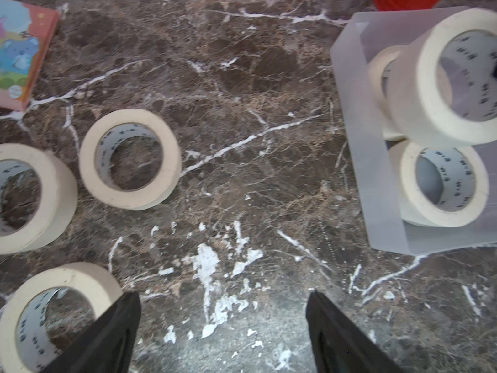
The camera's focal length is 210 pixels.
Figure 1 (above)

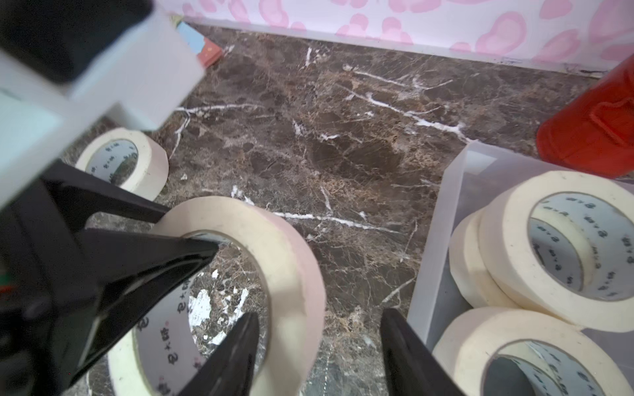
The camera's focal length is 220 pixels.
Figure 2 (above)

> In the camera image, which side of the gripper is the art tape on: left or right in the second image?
right
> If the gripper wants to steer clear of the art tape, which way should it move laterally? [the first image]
right
